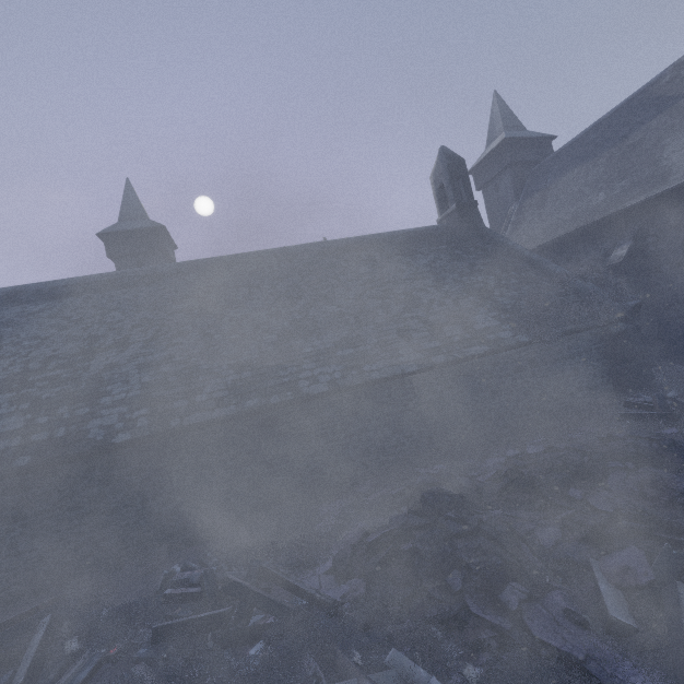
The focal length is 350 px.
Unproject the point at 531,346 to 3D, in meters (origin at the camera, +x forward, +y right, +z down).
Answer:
(11.24, 6.10, 0.15)

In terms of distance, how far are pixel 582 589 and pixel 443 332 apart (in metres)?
7.88

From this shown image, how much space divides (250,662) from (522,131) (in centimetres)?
3144

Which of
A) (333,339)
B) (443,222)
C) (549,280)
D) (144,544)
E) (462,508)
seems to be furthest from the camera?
(443,222)

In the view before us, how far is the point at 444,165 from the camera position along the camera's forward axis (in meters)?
17.7

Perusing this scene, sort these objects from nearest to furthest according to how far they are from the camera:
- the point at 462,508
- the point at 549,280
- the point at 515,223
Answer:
the point at 462,508 < the point at 549,280 < the point at 515,223

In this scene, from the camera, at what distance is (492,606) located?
4.06m

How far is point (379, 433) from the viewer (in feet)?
32.2

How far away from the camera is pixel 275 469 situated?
9.10 metres

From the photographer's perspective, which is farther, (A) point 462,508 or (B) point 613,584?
(A) point 462,508

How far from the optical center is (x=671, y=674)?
3.15 m

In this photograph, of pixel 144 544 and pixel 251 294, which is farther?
pixel 251 294

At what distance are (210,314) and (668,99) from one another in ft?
70.7

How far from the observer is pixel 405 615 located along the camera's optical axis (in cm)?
450

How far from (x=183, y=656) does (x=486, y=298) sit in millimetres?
12452

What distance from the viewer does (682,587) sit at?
3524 mm

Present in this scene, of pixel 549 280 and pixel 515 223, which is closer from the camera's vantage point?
pixel 549 280

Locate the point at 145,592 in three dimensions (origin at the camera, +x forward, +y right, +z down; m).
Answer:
(6.98, -3.91, 4.99)

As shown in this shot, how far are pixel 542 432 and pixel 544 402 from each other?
4.39 feet

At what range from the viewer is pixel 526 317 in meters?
11.3

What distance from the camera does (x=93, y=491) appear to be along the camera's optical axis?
320 inches

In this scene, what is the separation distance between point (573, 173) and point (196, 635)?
2515 cm

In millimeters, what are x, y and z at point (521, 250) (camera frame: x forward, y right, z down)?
(15428, 7941, -4039)
